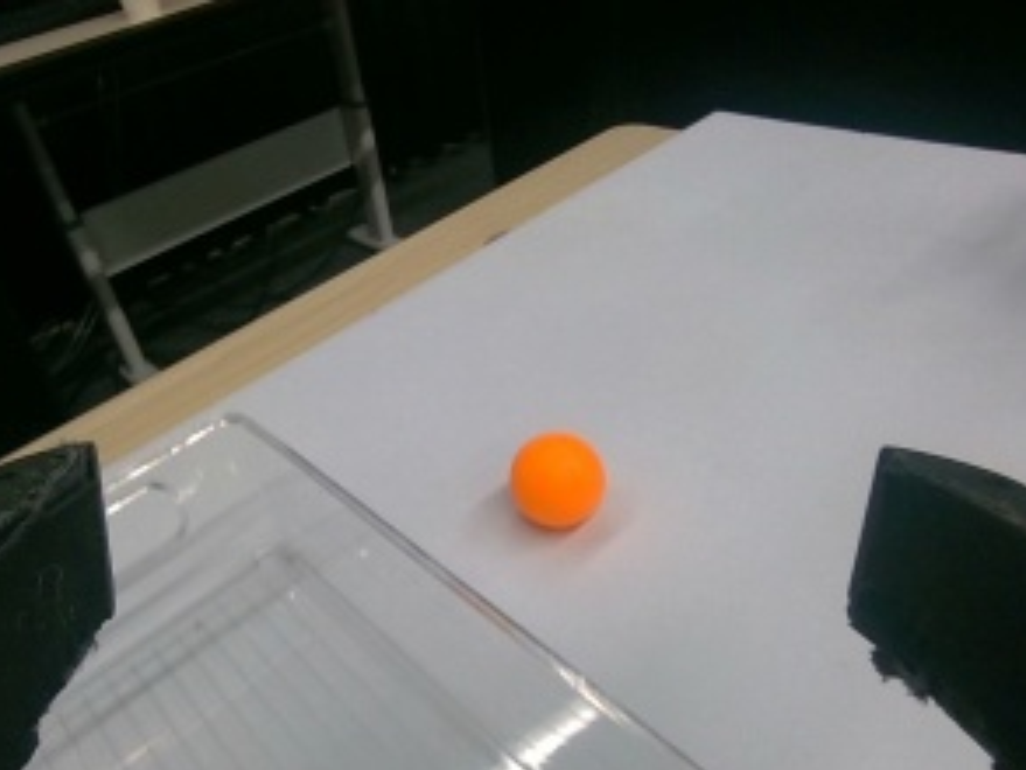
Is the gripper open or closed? Open
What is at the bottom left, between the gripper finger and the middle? It is a clear plastic tray or lid.
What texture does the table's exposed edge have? Light wood grain
Would a 8.6 centimetres slot accommodate the orange ball at x=558, y=481 widthwise? (yes/no) Yes
